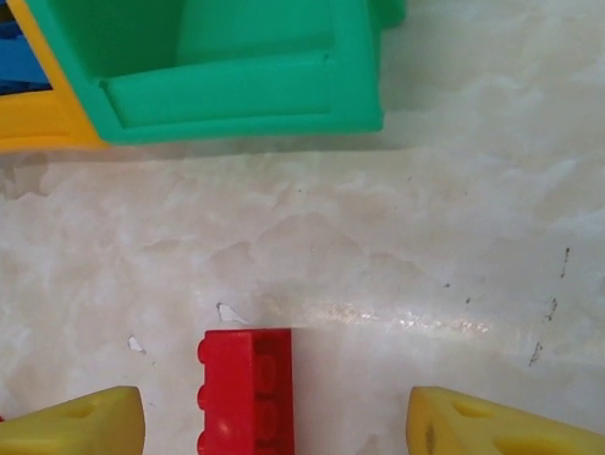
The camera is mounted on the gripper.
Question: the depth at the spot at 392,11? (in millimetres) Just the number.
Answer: 180

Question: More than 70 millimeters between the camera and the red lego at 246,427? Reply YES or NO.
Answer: YES

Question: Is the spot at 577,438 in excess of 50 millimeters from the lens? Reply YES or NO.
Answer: YES

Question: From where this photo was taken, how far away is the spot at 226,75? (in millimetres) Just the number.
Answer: 165

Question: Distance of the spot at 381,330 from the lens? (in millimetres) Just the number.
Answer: 173

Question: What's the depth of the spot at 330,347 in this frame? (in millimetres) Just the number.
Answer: 180

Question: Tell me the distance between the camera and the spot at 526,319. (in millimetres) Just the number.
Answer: 156

